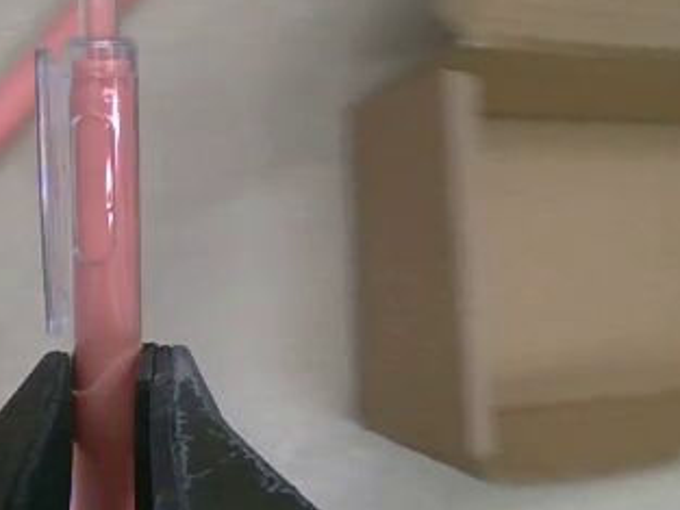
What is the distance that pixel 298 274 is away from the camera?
0.850ft

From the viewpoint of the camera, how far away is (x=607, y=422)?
0.285 m

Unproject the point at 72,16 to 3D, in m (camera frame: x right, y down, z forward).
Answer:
(-0.066, -0.059, 0.222)

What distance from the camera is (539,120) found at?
11.70 inches

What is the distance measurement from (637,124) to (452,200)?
0.388ft

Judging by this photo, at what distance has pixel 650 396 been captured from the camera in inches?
12.37

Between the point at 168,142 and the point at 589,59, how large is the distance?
4.32 inches

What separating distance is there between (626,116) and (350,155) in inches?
3.74

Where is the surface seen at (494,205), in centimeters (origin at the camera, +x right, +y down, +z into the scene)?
(4.4, -1.5, 28.8)

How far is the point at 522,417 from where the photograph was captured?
28.1cm

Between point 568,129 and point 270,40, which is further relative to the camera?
point 568,129

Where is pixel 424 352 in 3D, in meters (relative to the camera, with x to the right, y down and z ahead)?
(0.019, 0.024, 0.238)

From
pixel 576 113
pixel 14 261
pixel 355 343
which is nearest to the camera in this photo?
pixel 14 261

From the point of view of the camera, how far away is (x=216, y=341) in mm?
247

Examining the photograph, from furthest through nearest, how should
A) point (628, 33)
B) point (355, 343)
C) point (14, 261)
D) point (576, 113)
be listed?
point (576, 113) > point (355, 343) > point (628, 33) > point (14, 261)

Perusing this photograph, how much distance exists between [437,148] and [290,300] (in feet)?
0.199

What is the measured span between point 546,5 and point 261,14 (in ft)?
0.242

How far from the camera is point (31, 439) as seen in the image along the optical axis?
99mm

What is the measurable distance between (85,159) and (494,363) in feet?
0.582

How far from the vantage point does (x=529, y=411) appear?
0.288 m

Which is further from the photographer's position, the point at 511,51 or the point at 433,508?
the point at 433,508

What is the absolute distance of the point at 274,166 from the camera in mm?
256

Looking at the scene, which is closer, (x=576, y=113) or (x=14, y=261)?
(x=14, y=261)
